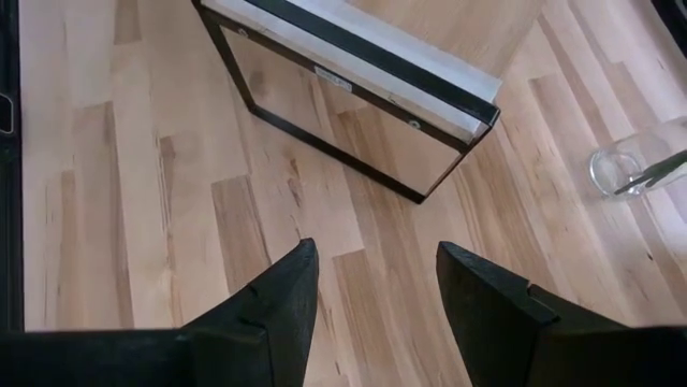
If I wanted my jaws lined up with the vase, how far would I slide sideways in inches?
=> 10.9 inches right
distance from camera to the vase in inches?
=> About 13.6 inches
